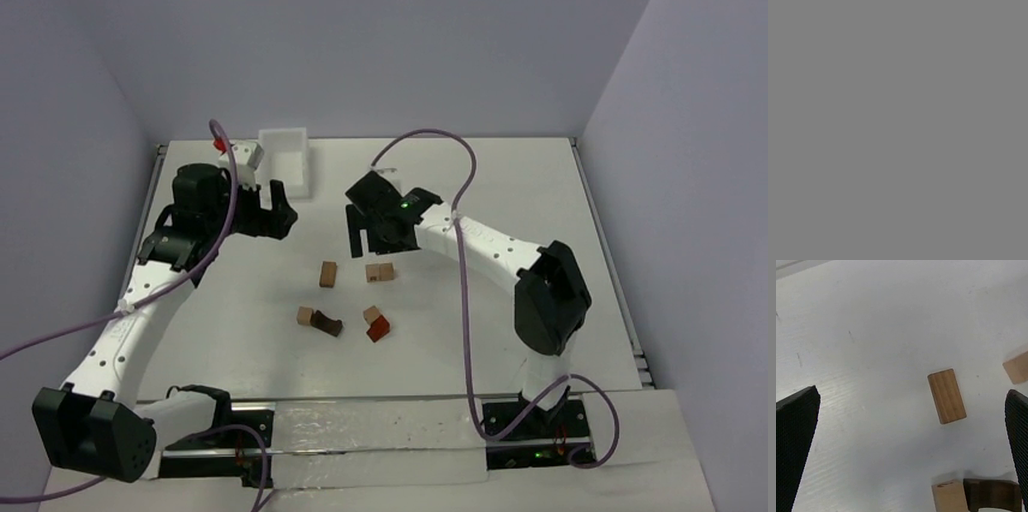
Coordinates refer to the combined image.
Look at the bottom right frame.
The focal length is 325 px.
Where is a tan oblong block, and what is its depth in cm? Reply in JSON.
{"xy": [946, 395], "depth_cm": 37.7}
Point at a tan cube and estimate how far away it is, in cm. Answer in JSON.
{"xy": [949, 497], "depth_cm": 33.9}
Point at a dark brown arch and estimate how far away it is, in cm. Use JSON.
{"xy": [992, 494], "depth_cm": 36.4}
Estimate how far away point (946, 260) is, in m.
0.426
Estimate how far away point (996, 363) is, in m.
0.409
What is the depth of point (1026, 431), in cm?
11.6
